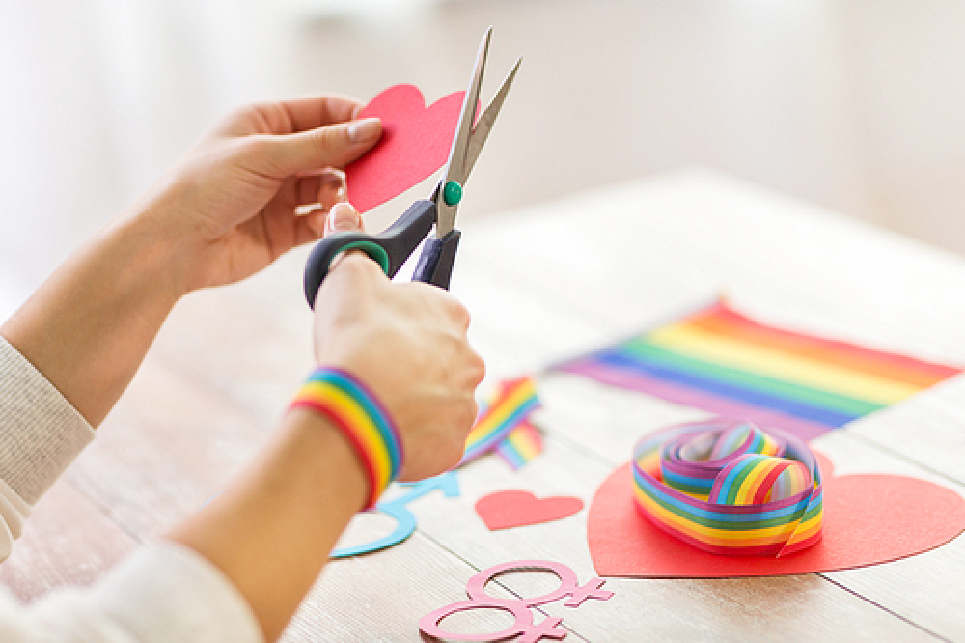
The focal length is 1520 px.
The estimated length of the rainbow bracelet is 6.3 cm.
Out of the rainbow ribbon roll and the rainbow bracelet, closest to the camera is the rainbow bracelet.
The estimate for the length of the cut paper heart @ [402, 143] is 9.5 cm.
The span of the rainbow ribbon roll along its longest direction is 11.0 cm.
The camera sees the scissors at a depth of 87.6 cm.
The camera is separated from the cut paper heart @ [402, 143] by 94.9 cm.
